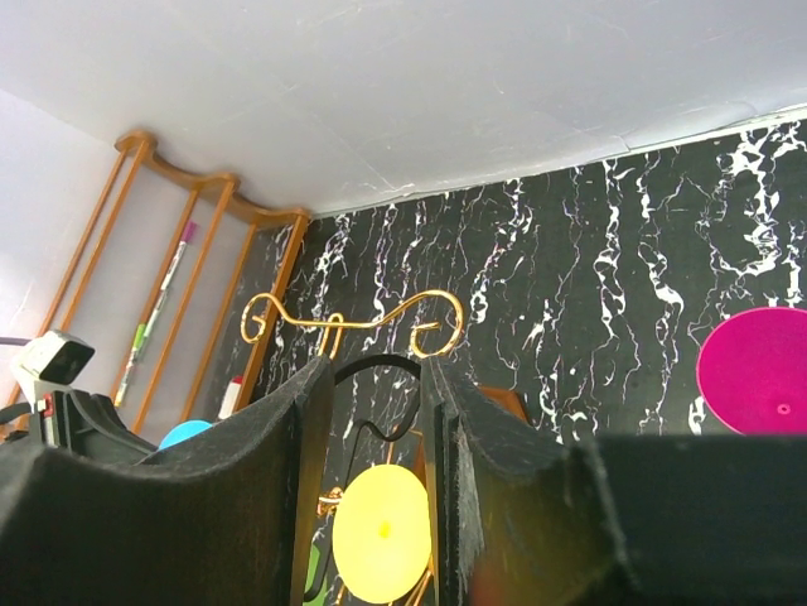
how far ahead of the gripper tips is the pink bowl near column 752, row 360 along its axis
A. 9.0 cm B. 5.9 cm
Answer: A.
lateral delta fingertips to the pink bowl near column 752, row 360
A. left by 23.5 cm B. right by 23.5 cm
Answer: B.
